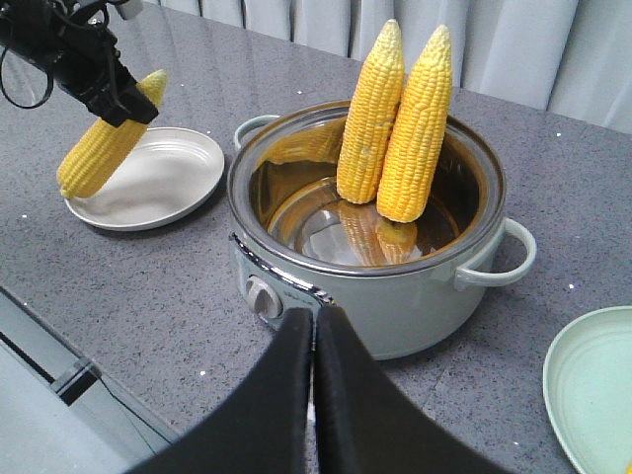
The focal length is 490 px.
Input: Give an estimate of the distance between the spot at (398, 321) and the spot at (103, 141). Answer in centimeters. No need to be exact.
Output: 37
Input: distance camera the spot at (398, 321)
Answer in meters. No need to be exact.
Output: 0.38
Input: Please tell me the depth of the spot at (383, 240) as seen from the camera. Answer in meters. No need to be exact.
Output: 0.49
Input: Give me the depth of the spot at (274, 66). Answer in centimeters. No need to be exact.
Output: 86
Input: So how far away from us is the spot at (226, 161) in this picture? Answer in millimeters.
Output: 665
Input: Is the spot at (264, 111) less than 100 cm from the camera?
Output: yep
